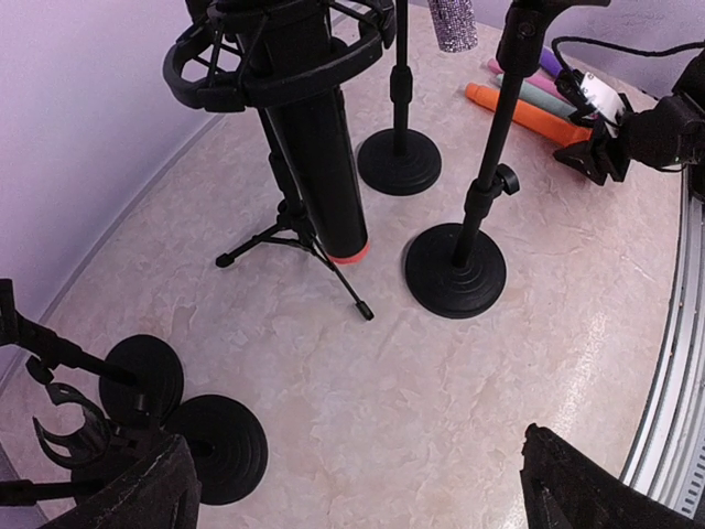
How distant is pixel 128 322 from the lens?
42.0 cm

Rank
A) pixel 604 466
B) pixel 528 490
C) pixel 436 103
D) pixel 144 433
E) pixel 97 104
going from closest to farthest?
pixel 528 490, pixel 144 433, pixel 604 466, pixel 97 104, pixel 436 103

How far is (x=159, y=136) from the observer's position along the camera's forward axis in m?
0.515

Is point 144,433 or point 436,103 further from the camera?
point 436,103

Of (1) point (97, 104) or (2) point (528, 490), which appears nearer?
(2) point (528, 490)

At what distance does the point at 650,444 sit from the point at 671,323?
0.506 ft

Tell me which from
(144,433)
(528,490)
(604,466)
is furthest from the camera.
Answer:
(604,466)

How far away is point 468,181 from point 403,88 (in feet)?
0.518

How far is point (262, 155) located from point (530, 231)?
14.57 inches

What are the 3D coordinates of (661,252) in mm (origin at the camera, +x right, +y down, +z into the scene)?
(415, -17, 411)

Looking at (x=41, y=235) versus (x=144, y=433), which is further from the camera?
(x=41, y=235)

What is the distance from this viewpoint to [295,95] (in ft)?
0.416

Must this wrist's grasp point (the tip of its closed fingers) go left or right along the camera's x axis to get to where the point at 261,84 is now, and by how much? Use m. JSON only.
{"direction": "left", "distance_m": 0.034}

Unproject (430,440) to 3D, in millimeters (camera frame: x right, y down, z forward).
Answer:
(73, 167, 343)

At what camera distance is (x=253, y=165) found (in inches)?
20.29

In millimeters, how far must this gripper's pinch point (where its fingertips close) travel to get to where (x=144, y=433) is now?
187

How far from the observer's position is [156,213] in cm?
49.2

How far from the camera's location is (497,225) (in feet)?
1.464

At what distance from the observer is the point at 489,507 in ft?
1.005

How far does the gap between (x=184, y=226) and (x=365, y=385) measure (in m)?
0.307

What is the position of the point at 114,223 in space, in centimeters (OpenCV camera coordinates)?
(-35.8, -6.3, 50.5)

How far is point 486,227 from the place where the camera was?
1.461ft

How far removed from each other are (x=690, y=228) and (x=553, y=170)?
0.241 metres

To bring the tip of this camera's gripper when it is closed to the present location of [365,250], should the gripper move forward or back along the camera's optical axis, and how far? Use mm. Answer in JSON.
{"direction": "forward", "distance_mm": 177}

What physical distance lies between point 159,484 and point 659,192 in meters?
0.657

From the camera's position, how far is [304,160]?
0.190 meters

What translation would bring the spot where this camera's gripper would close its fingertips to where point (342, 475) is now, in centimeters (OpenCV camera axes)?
(-1.2, 14.8, 23.9)
